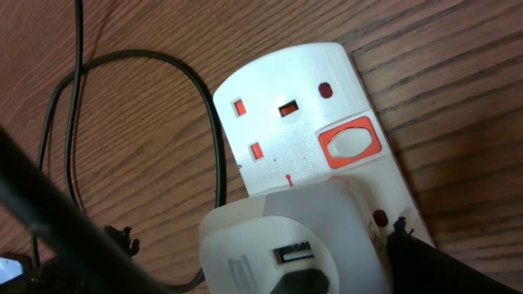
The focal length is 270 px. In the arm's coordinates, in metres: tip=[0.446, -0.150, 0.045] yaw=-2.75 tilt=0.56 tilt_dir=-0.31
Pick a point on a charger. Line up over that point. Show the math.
Charger: pixel (237, 237)
Where the gripper would land: (258, 243)
Offset right in the image ≈ -0.005 m
Offset up in the image ≈ 0.003 m
Image right, in the arm's axes = (cos(yaw), sin(yaw)) = (cos(-2.75), sin(-2.75)) = (-0.924, -0.382)
Image up, in the arm's axes = (-sin(yaw), cos(yaw)) = (0.382, -0.924)
Move = offset right * image right + offset up * image up = -0.005 * (-0.924, -0.382) + 0.003 * (0.382, -0.924) = (0.006, -0.001) m
New position = tip + move = (0.446, -0.150) + (0.006, -0.001) = (0.452, -0.151) m
Distance to move = sqrt(0.006^2 + (-0.001)^2) = 0.006 m
Already lined up (within 0.02 m)? 0.006 < 0.02, so yes
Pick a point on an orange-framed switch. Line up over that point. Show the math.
Orange-framed switch: pixel (350, 142)
Where the gripper would land: (258, 243)
Offset right in the image ≈ 0.027 m
Offset up in the image ≈ 0.036 m
Image right, in the arm's axes = (cos(yaw), sin(yaw)) = (cos(-2.75), sin(-2.75)) = (-0.924, -0.382)
Image up, in the arm's axes = (-sin(yaw), cos(yaw)) = (0.382, -0.924)
Move = offset right * image right + offset up * image up = 0.027 * (-0.924, -0.382) + 0.036 * (0.382, -0.924) = (-0.011, -0.044) m
New position = tip + move = (0.446, -0.150) + (-0.011, -0.044) = (0.435, -0.194) m
Distance to move = sqrt((-0.011)^2 + (-0.044)^2) = 0.045 m
Already lined up (within 0.02 m)? 0.045 >= 0.02, so no
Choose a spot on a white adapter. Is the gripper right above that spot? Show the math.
White adapter: pixel (278, 246)
Where the gripper would land: (258, 243)
Offset right in the image ≈ 0.010 m
Offset up in the image ≈ 0.003 m
Image right, in the arm's axes = (cos(yaw), sin(yaw)) = (cos(-2.75), sin(-2.75)) = (-0.924, -0.382)
Image up, in the arm's axes = (-sin(yaw), cos(yaw)) = (0.382, -0.924)
Move = offset right * image right + offset up * image up = 0.010 * (-0.924, -0.382) + 0.003 * (0.382, -0.924) = (-0.008, -0.007) m
New position = tip + move = (0.446, -0.150) + (-0.008, -0.007) = (0.438, -0.157) m
Distance to move = sqrt((-0.008)^2 + (-0.007)^2) = 0.011 m
Lined up (within 0.02 m)? 0.011 < 0.02, so yes
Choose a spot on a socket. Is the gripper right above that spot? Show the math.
Socket: pixel (294, 115)
Where the gripper would land: (258, 243)
Offset right in the image ≈ 0.004 m
Offset up in the image ≈ 0.046 m
Image right, in the arm's axes = (cos(yaw), sin(yaw)) = (cos(-2.75), sin(-2.75)) = (-0.924, -0.382)
Image up, in the arm's axes = (-sin(yaw), cos(yaw)) = (0.382, -0.924)
Move = offset right * image right + offset up * image up = 0.004 * (-0.924, -0.382) + 0.046 * (0.382, -0.924) = (0.014, -0.044) m
New position = tip + move = (0.446, -0.150) + (0.014, -0.044) = (0.460, -0.194) m
Distance to move = sqrt(0.014^2 + (-0.044)^2) = 0.046 m
Lined up (within 0.02 m)? 0.046 >= 0.02, so no
